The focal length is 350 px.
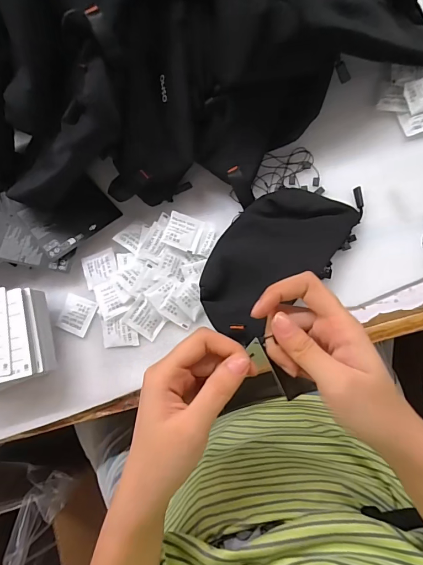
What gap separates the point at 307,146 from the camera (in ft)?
1.372

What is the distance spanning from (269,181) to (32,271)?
12.22 inches

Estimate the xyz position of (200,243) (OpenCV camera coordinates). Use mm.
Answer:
(-13, -44, 398)

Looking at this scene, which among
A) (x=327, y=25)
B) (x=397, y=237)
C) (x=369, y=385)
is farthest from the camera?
(x=397, y=237)

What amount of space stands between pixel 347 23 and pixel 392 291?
0.886 ft

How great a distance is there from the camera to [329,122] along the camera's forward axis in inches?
16.55

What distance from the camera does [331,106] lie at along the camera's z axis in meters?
0.425

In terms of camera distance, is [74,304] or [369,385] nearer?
[369,385]

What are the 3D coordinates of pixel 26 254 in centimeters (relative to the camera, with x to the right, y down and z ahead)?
(-21.6, -3.3, 41.1)

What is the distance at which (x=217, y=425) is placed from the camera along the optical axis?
40.4 centimetres

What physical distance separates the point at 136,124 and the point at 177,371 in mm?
277

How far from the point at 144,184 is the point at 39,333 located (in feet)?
0.639

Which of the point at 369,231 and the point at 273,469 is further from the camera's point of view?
the point at 369,231

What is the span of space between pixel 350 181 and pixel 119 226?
0.909ft

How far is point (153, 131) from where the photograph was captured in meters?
0.381

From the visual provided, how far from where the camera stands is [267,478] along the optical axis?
1.051 feet

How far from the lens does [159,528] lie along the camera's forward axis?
0.872 ft

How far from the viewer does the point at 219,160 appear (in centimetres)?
39.6

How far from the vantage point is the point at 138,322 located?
39.8 centimetres

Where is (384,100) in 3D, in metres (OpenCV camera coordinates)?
(0.202, -0.213, 0.412)

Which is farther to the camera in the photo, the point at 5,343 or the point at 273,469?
the point at 5,343

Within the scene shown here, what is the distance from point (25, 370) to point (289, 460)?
0.896 feet

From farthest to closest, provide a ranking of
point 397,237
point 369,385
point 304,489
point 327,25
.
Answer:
point 397,237 > point 327,25 > point 304,489 > point 369,385
